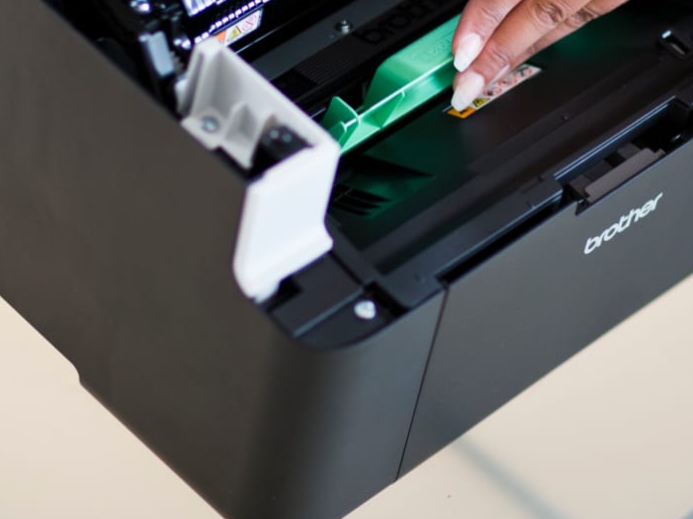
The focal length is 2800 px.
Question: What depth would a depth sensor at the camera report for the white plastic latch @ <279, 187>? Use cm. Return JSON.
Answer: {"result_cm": 107.8}

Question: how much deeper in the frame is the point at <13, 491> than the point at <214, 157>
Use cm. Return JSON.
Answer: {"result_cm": 16.5}

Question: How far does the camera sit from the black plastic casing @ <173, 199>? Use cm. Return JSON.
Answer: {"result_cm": 112.4}

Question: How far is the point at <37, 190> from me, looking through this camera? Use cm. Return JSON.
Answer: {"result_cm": 119.5}

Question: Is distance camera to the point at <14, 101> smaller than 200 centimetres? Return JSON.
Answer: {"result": true}

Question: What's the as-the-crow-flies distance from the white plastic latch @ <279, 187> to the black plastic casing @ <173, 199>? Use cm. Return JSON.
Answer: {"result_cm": 6.6}

